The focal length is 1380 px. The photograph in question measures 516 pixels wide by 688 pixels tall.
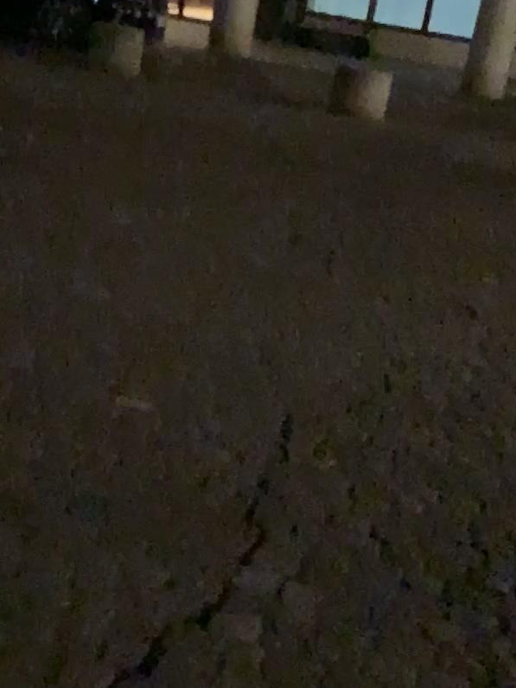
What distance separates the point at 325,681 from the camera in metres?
2.40

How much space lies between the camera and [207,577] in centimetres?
272

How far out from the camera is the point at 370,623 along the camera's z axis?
2.66m

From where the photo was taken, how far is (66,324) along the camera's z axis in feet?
13.7

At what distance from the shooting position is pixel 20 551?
8.76 feet

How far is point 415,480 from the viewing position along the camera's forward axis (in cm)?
344

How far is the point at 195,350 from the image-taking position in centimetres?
418

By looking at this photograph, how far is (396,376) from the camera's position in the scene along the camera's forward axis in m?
4.28
